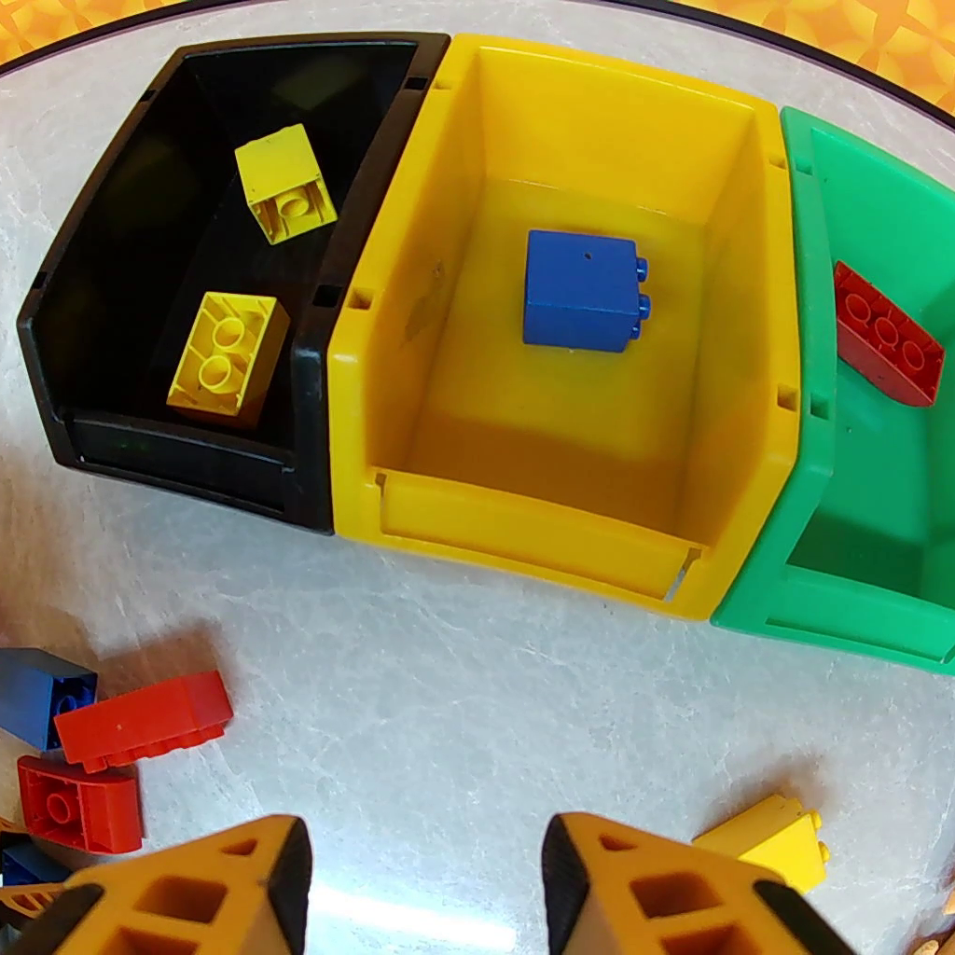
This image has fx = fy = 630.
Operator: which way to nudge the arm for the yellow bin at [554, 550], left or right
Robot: right
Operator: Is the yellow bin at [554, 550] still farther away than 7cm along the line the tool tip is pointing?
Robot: yes
